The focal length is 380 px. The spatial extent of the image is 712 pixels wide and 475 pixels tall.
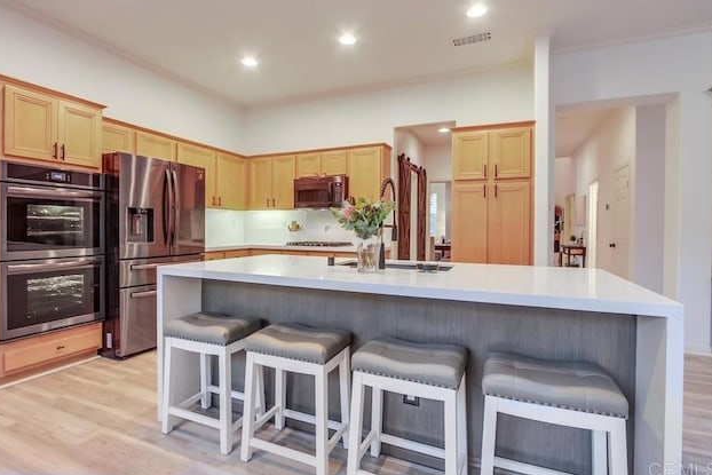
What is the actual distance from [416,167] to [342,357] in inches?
207

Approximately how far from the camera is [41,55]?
136 inches

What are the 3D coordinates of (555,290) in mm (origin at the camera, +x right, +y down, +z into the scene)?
(785, 207, 1488)

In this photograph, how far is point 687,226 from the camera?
360 centimetres

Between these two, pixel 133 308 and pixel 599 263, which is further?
pixel 599 263

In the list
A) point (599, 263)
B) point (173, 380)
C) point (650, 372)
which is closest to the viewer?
point (650, 372)

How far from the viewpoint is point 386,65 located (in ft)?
14.5

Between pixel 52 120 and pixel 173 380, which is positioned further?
pixel 52 120

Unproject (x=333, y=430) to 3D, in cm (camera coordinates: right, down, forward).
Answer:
(-12, 105, 205)

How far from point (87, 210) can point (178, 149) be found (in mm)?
1598

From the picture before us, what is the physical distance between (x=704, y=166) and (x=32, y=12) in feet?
20.6

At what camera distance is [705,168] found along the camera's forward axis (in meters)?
3.55

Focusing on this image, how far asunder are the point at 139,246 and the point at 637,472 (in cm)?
377

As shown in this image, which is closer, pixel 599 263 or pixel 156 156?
pixel 156 156

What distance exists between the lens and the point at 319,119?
542 centimetres

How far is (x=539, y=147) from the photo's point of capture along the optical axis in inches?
147

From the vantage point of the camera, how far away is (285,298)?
223 centimetres

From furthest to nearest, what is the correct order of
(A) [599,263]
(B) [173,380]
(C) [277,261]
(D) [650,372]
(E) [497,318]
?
(A) [599,263] > (C) [277,261] > (B) [173,380] > (E) [497,318] > (D) [650,372]

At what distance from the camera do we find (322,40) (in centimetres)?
382

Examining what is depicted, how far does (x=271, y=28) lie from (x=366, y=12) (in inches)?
37.1

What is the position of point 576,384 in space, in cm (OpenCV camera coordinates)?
(78, 52, 135)

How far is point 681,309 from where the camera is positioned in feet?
3.97

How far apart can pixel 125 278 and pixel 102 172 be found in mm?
983
